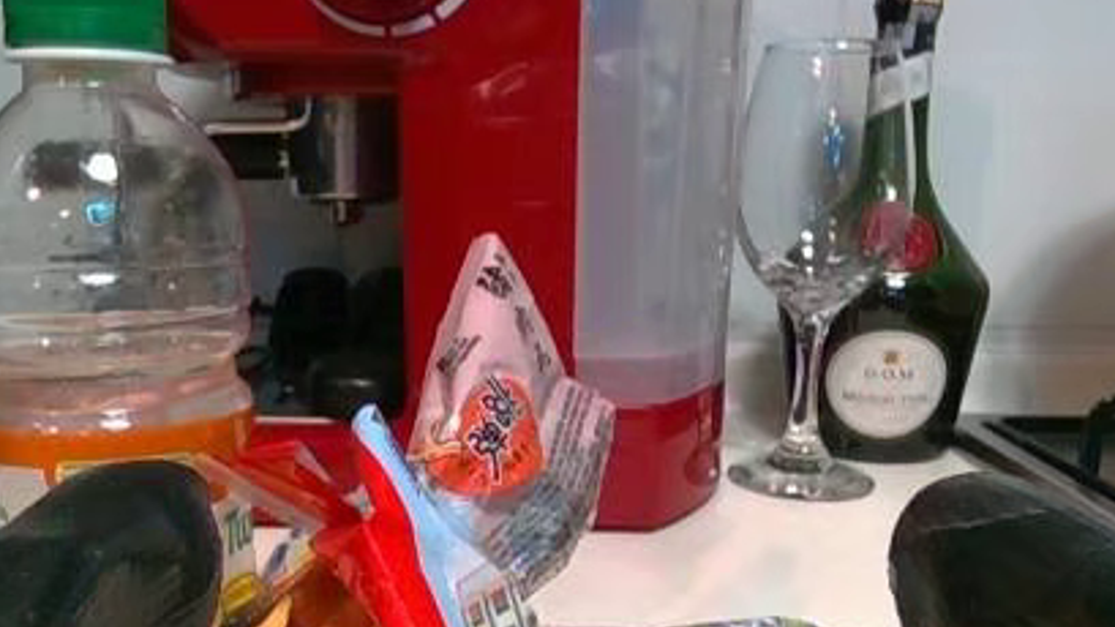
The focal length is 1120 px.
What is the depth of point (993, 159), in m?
0.648
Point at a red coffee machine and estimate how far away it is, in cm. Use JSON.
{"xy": [464, 4], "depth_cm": 41.8}
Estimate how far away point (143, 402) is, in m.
0.211
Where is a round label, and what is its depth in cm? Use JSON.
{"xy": [884, 372], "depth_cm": 55.4}
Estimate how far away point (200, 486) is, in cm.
9.8
